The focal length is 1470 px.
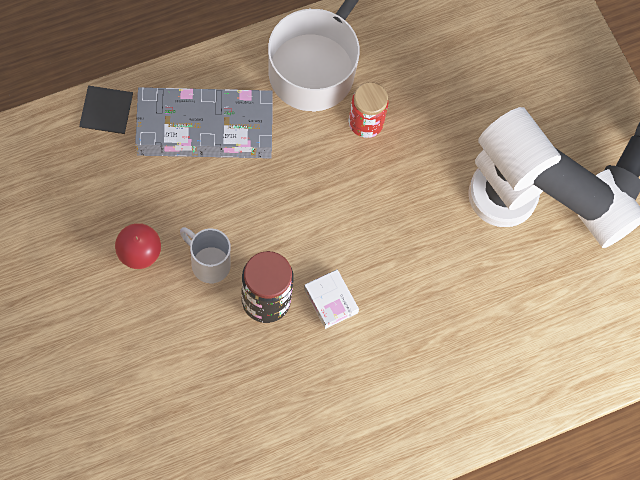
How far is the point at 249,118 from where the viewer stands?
8.904ft

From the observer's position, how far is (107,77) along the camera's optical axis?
278.4 cm

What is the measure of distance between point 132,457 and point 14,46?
1.579 m

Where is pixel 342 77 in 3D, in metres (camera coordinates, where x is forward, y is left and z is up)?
(2.807, -0.043, 0.311)

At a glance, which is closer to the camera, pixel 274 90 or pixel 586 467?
pixel 274 90

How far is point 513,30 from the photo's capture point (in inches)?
112.87

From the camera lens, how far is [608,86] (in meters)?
2.836

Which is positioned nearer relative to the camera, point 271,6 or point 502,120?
point 502,120

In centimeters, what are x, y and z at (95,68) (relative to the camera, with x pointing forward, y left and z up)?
(376.0, 57.5, 43.9)

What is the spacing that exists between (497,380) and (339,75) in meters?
0.658

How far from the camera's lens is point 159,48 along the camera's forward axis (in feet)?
12.434

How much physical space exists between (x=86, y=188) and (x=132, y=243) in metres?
0.180

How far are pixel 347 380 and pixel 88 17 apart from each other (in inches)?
62.95

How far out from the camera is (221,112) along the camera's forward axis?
2715 mm

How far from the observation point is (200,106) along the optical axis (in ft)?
8.914

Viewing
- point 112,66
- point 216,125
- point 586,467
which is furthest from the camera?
point 112,66

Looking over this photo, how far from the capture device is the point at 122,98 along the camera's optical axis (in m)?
2.765
